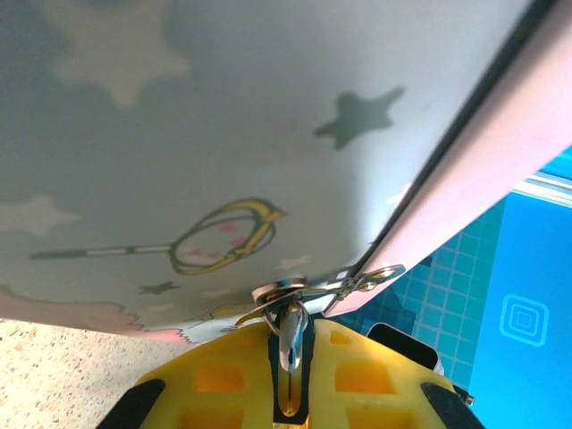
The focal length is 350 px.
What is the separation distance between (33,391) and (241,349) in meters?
0.152

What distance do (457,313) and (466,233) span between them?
15.1 cm

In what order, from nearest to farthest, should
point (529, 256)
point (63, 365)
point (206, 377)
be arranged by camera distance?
point (206, 377), point (63, 365), point (529, 256)

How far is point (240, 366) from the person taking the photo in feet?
0.228

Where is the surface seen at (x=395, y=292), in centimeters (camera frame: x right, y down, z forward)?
(20.1, 14.4, 63.7)

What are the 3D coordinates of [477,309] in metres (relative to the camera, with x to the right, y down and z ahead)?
(0.344, 0.171, 0.618)

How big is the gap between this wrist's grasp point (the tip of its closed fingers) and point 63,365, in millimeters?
152

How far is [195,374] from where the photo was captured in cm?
6.6

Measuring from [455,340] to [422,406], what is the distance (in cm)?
64.4

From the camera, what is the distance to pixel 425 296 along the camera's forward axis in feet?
2.072

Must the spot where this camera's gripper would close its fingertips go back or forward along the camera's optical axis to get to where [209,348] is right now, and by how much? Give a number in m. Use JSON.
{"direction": "back", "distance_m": 0.019}

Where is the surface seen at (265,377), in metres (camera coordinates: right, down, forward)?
(-0.004, 0.030, 0.064)

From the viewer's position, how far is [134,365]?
25.9 centimetres

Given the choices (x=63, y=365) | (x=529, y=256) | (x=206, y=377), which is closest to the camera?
(x=206, y=377)

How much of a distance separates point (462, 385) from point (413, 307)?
5.78 inches

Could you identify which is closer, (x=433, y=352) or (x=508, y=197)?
(x=433, y=352)

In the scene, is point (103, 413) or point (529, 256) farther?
point (529, 256)

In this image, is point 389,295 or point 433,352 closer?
point 433,352

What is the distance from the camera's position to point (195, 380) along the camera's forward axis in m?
0.065

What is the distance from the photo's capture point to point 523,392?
0.571m

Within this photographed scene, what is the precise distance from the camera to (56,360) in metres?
0.173

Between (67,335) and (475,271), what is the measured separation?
65.6 cm

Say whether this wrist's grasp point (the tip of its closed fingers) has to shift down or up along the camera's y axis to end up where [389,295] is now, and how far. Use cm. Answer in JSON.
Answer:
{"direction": "down", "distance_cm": 11.5}

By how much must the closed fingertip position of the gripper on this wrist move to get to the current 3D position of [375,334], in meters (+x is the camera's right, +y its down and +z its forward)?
(0.052, 0.038, 0.114)

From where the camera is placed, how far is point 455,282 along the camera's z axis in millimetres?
635

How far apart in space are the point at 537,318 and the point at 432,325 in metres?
0.184

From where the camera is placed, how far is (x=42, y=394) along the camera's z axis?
6.70 inches
